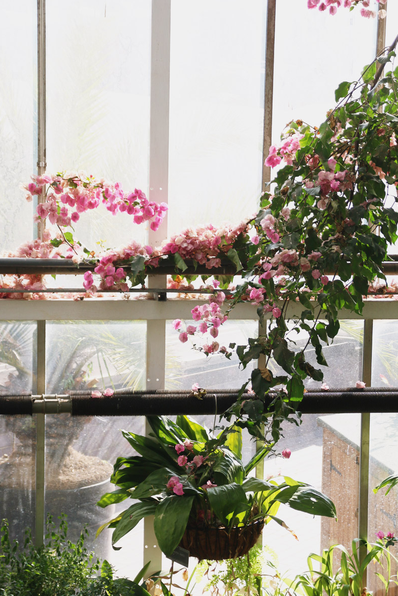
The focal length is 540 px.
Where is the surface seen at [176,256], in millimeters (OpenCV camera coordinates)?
(-100, -184, 2415)

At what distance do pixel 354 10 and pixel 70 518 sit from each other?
9.98ft

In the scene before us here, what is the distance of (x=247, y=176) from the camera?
9.51ft

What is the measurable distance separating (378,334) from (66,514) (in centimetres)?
193

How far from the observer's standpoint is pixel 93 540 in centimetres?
275

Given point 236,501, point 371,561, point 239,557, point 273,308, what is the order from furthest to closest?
point 371,561 → point 239,557 → point 236,501 → point 273,308

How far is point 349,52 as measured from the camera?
116 inches

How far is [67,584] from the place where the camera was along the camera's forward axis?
213cm

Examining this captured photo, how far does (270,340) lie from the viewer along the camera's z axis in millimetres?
1662

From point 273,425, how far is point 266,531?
1.48 meters

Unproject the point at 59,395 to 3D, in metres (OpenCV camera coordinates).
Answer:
(-0.69, 0.48, 2.66)

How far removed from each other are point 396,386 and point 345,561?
985 mm

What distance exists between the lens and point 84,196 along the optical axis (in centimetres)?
244

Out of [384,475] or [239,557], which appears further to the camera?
[384,475]

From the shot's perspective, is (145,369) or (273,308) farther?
(145,369)

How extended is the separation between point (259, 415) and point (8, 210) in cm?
170

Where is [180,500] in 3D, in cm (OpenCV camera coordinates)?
(-7, 82, 217)

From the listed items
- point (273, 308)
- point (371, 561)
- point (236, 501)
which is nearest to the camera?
point (273, 308)

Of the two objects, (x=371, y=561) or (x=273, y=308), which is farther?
(x=371, y=561)

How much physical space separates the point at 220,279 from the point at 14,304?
1.00 metres

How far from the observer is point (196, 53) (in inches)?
109

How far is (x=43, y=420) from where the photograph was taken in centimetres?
268

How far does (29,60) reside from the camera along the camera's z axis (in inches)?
102
